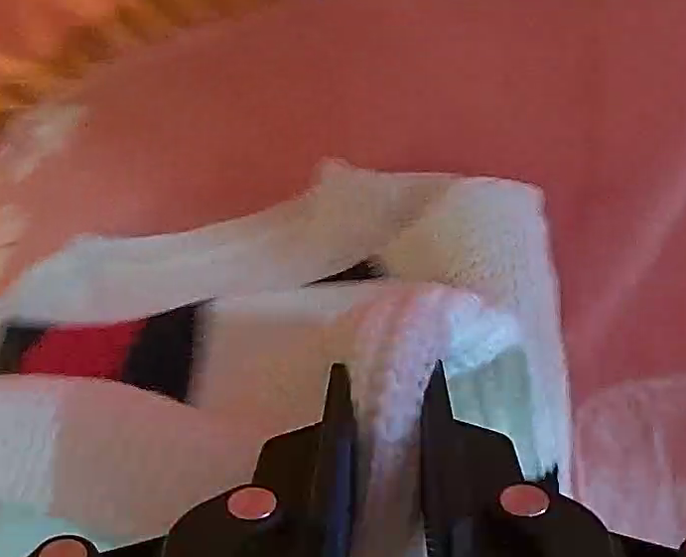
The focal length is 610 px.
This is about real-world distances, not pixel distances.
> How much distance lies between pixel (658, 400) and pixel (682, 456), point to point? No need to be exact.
Looks like 2 centimeters.
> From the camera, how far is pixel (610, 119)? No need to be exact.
Its depth is about 27 centimeters.
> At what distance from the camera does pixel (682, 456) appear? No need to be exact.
Approximately 18 centimeters.
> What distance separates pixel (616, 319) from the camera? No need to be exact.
Maybe 22 centimeters.
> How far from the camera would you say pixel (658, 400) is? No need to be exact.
Approximately 19 centimeters.
